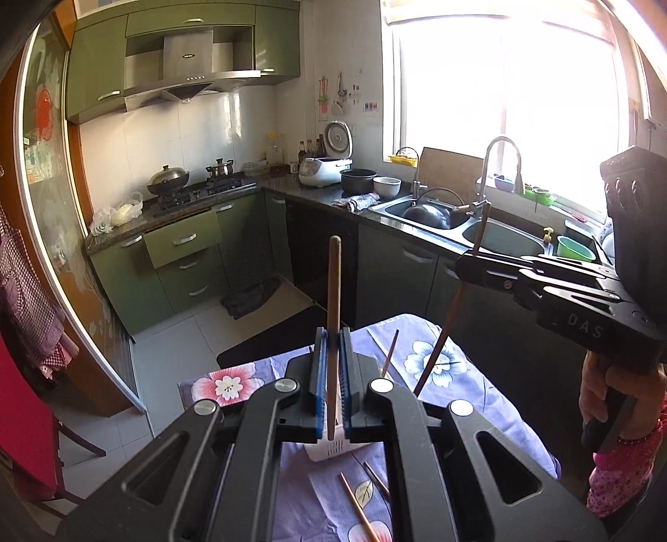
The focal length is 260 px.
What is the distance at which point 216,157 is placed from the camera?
184.1 centimetres

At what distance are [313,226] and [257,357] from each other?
83.0cm

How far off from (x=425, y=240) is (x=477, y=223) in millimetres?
381

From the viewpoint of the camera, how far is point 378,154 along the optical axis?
1.532 m

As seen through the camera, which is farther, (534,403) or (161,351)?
(161,351)

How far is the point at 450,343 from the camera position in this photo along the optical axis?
57.0 centimetres

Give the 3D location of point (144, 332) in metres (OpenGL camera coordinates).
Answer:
(-1.376, -0.437, -1.478)

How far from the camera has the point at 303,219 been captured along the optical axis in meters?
1.444

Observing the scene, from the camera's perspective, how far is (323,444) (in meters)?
0.299

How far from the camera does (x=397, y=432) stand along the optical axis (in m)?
0.057

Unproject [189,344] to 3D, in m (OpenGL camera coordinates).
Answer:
(-0.959, -0.481, -1.495)

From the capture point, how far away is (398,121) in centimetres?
143.4

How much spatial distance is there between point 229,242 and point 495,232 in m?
1.610

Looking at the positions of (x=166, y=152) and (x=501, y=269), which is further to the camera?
(x=166, y=152)

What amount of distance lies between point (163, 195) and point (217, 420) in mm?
1894

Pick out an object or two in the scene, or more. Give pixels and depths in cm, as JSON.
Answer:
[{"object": "chopstick", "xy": [333, 307], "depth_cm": 12.1}, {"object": "purple cloth", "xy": [480, 400], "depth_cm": 42.3}]

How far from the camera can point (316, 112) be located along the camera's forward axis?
1735 mm

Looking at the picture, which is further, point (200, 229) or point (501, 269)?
point (200, 229)
